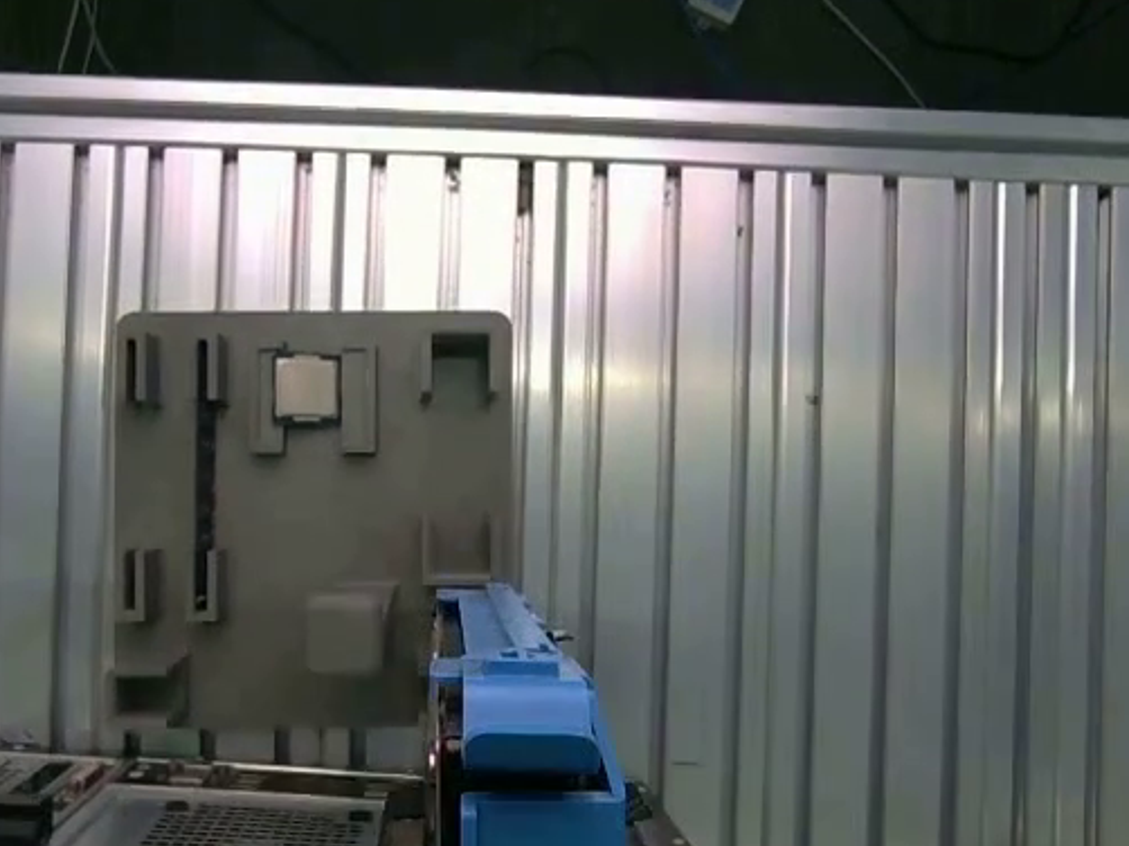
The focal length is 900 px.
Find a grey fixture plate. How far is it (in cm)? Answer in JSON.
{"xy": [309, 516], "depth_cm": 46.8}
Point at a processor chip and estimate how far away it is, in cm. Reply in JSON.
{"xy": [302, 388], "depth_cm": 46.0}
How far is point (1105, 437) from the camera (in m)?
0.48
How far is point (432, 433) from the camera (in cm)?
46.9
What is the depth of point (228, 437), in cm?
46.8
